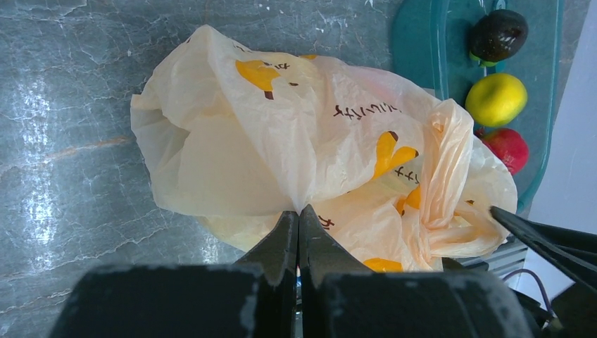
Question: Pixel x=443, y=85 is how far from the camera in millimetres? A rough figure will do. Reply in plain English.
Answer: It's 293 mm away.

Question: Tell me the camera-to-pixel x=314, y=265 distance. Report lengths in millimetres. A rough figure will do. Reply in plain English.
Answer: Roughly 75 mm.

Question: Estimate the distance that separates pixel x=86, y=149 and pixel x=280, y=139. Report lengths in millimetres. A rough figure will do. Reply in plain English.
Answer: About 167 mm, straight-line.

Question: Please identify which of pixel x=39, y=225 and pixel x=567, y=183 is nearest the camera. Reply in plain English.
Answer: Pixel x=39, y=225 is nearer.

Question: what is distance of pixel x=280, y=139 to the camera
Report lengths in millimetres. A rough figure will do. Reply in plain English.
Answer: The depth is 145 mm.

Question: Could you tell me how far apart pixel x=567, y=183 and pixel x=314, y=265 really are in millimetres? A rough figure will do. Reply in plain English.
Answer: It comes to 831 mm.

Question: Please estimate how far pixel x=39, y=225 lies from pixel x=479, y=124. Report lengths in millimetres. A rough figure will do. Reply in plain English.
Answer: 525 mm or so.

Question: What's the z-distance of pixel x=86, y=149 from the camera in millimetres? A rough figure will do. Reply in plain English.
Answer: Looks like 222 mm.

